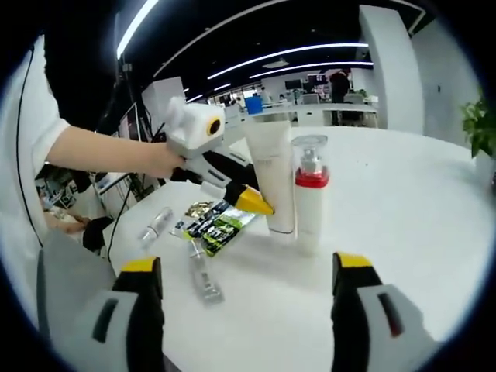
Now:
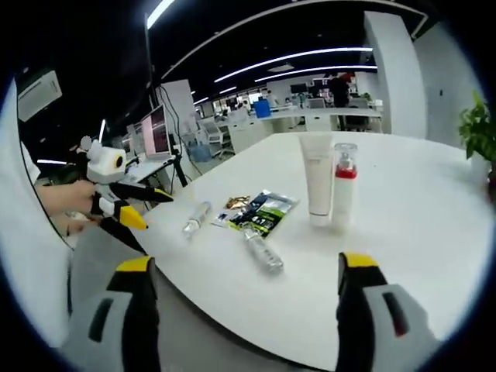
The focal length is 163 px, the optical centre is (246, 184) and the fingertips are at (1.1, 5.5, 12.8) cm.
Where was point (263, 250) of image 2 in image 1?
[201, 274]
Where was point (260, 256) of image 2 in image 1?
[197, 280]
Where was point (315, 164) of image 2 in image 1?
[266, 167]
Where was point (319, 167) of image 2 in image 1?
[271, 170]
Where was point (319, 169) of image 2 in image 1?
[272, 173]
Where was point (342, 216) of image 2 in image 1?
[309, 237]
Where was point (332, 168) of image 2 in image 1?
[289, 172]
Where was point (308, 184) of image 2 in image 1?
[261, 193]
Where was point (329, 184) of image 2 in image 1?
[289, 193]
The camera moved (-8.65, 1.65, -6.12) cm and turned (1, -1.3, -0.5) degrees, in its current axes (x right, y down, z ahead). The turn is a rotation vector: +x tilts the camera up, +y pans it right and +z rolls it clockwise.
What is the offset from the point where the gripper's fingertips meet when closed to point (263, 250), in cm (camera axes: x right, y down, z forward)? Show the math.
In image 1: (201, 274)
Lens distortion: too large to triangulate
Estimated depth ≈ 25.6 cm
Right of the camera ≈ 2.8 cm
Down from the camera ≈ 11.1 cm
Offset = (right, down, depth) - fingertips = (2.8, 11.1, 25.6) - (1.1, 5.5, 12.8) = (1.7, 5.6, 12.8) cm
Is that point where the fingertips would close? no
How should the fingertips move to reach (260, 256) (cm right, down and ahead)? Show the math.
In image 1: (197, 280)
Lens distortion: too large to triangulate
Estimated depth ≈ 25.0 cm
Right of the camera ≈ 2.3 cm
Down from the camera ≈ 11.8 cm
Offset = (right, down, depth) - fingertips = (2.3, 11.8, 25.0) - (1.1, 5.5, 12.8) = (1.2, 6.3, 12.2) cm
Is that point where the fingertips would close? no
